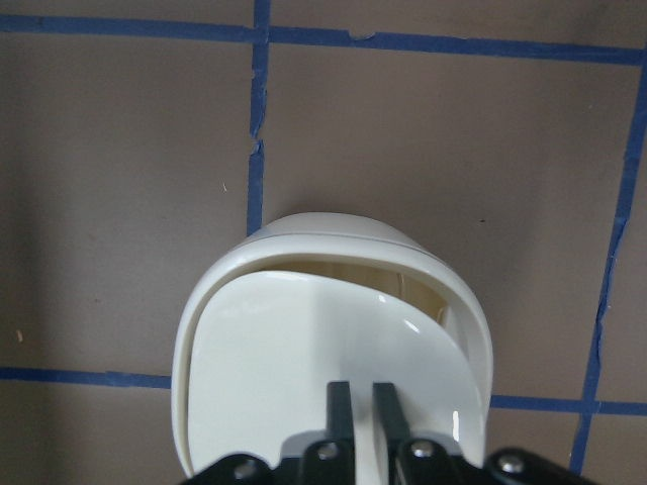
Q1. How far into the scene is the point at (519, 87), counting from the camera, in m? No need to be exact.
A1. About 0.29 m from the camera.

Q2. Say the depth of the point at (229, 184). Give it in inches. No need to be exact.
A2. Approximately 12 in.

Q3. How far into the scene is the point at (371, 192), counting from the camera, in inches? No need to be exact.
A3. Its depth is about 12 in.

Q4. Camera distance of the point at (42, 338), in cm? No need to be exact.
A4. Estimated at 33 cm.

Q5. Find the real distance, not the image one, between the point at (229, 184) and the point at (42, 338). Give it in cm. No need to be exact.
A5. Around 17 cm, point to point.

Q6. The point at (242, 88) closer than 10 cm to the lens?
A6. No

